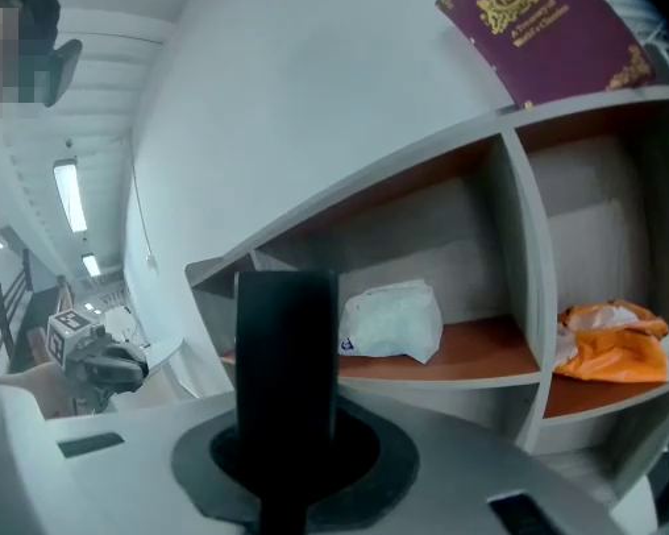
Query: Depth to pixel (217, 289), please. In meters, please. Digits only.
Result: 0.499
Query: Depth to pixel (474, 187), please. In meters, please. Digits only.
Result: 0.239
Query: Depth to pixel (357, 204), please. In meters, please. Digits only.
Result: 0.245
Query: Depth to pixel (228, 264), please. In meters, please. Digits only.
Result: 0.316
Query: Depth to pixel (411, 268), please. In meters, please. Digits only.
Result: 0.305
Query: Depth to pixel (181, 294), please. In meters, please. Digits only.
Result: 0.872
